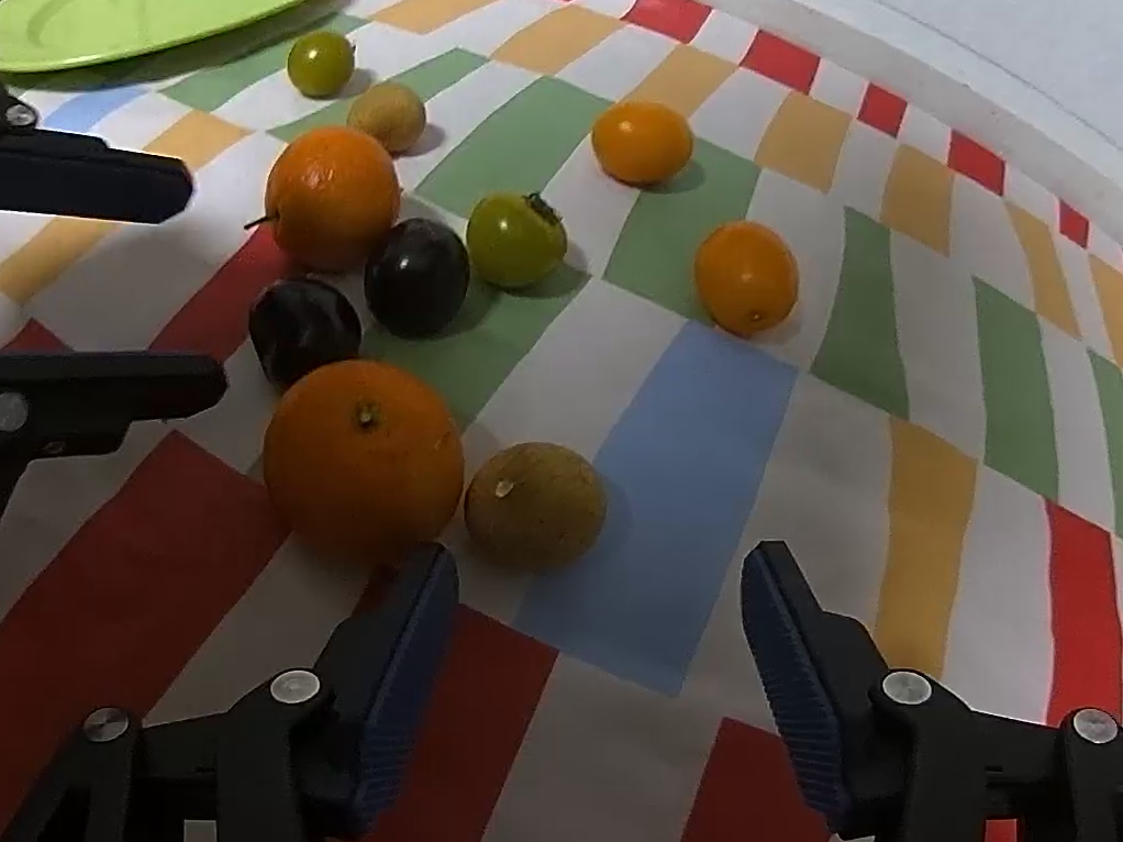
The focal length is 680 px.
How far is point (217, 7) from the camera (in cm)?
27.0
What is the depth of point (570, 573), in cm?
14.4
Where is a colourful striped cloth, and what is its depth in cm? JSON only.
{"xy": [970, 430], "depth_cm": 20.6}
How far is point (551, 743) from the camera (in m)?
0.119
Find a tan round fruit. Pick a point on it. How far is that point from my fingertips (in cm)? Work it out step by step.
Where the fingertips would meet: at (605, 561), depth ≈ 12.9 cm
Tan round fruit: at (536, 503), depth ≈ 12.9 cm
Ahead = object depth - fingertip depth = 12.9 - 12.9 = 0.0 cm
Right of the fingertips ≈ -1.3 cm
Down from the fingertips ≈ -1.2 cm
Total distance = √(ahead² + right² + down²) = √(0.0² + (-1.3)² + (-1.2)²) = 1.8 cm
